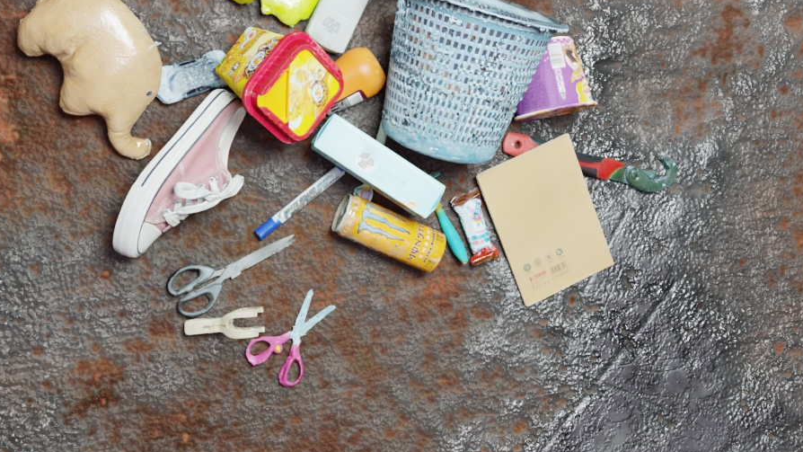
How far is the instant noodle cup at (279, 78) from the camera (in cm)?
101.0
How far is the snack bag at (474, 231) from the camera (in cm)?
113.8
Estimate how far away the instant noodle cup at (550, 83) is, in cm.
111.7
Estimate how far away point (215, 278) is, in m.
1.069
